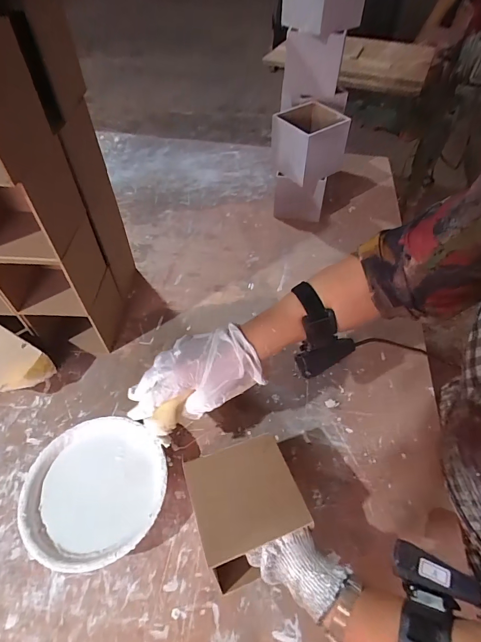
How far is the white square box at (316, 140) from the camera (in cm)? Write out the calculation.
Edge pixels: (310, 101), (310, 188)
True size ≈ 17.9 cm
Size in pixels = 188 − 101 = 87 px
Focal length ≈ 340 px
Depth = focal length × true size / size in pixels = 340 × 17.9 / 87 = 70.0 cm
